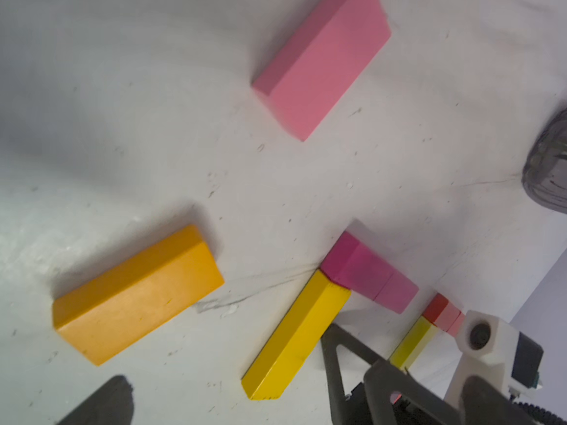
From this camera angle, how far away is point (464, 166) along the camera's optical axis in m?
0.256

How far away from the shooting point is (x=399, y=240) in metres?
0.253

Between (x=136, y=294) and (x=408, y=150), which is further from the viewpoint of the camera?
(x=408, y=150)

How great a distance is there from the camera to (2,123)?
0.328ft

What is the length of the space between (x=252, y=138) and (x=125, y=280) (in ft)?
0.242

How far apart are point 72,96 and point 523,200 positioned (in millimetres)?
433

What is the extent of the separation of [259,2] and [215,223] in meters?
0.087

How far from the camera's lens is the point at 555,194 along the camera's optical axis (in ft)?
1.036

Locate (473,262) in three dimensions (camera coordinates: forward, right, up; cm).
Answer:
(37.0, 22.0, -5.4)

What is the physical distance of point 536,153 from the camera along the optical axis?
1.023ft

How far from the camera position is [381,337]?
32.2 centimetres

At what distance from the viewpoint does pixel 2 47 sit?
93 millimetres

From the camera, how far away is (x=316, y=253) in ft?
0.672

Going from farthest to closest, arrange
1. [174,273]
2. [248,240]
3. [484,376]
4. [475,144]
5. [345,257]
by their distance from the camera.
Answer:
[475,144]
[484,376]
[345,257]
[248,240]
[174,273]

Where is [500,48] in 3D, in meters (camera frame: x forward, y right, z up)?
(0.211, 0.145, 0.102)

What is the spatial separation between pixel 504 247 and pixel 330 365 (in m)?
0.301

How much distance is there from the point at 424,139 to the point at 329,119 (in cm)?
8.5

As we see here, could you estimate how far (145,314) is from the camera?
140mm

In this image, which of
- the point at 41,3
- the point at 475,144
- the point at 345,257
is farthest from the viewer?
the point at 475,144

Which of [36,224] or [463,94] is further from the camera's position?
[463,94]

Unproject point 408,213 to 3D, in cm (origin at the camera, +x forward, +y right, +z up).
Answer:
(24.2, 9.4, -0.1)

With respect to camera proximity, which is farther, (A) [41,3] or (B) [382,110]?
(B) [382,110]

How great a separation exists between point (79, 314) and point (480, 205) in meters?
0.325
